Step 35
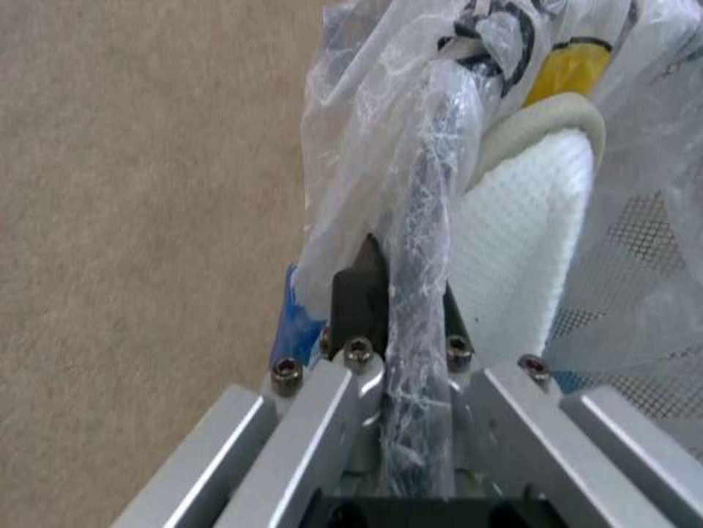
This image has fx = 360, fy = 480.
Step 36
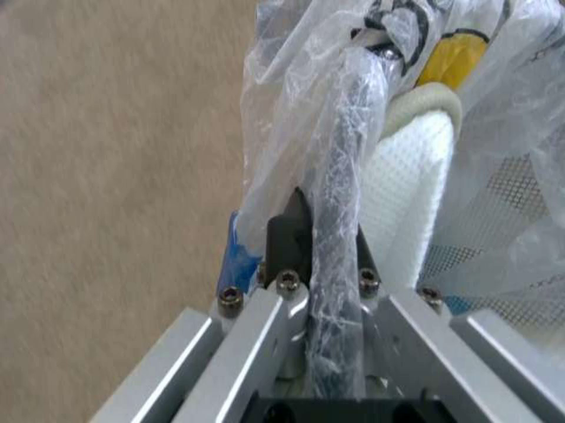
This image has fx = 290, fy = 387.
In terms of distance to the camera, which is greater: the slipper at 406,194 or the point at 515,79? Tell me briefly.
It would be the point at 515,79.

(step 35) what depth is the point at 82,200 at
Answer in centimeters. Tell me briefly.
About 37.0 centimeters.

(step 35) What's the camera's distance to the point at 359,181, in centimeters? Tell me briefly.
Approximately 12.0 centimeters.

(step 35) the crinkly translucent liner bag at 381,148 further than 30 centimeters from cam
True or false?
False

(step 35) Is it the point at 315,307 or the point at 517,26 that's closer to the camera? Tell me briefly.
The closer one is the point at 517,26.

